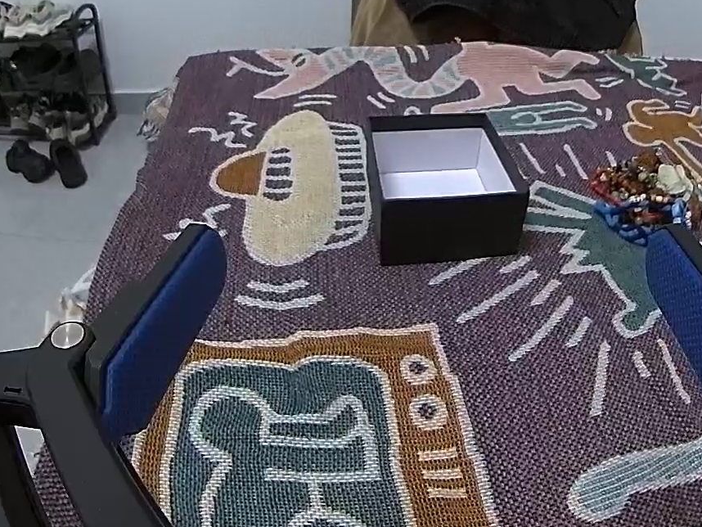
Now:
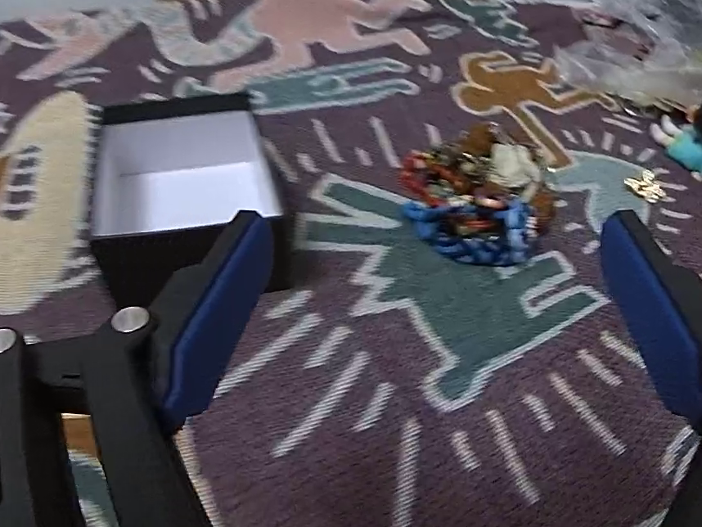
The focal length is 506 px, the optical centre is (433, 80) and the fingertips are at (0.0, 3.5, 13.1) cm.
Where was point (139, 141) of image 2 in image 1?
[394, 146]
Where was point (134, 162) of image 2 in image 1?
[390, 163]
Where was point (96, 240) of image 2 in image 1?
[391, 202]
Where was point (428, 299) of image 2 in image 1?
[614, 266]
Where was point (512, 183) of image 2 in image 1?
[673, 191]
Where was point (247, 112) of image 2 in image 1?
[483, 128]
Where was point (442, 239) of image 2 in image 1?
[623, 226]
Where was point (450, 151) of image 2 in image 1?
[628, 165]
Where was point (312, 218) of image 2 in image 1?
[528, 209]
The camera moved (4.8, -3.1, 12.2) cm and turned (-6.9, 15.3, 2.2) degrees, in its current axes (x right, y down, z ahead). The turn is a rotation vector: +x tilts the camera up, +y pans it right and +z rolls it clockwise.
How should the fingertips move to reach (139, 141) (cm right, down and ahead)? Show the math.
Match in image 1: (394, 146)
Lens distortion: too large to triangulate
Depth by eye ≈ 29.3 cm
Right of the camera ≈ -19.5 cm
Down from the camera ≈ 4.0 cm
Offset = (right, down, depth) - fingertips = (-19.5, 4.0, 29.3) - (0.0, 3.5, 13.1) = (-19.5, 0.5, 16.2) cm
Would the fingertips close on that exact spot? no
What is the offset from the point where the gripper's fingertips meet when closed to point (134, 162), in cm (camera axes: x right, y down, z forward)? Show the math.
Match in image 1: (390, 163)
Lens distortion: too large to triangulate
Depth by eye ≈ 29.9 cm
Right of the camera ≈ -20.5 cm
Down from the camera ≈ 5.6 cm
Offset = (right, down, depth) - fingertips = (-20.5, 5.6, 29.9) - (0.0, 3.5, 13.1) = (-20.5, 2.1, 16.8) cm
Would the fingertips close on that exact spot? no
